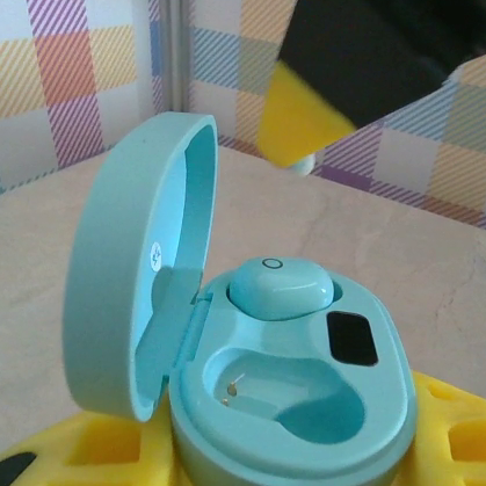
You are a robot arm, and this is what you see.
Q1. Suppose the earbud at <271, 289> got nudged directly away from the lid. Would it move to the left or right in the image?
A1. Right

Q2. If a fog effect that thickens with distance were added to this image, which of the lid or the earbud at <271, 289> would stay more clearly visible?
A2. The lid

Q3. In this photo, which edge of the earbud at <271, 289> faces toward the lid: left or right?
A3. Left

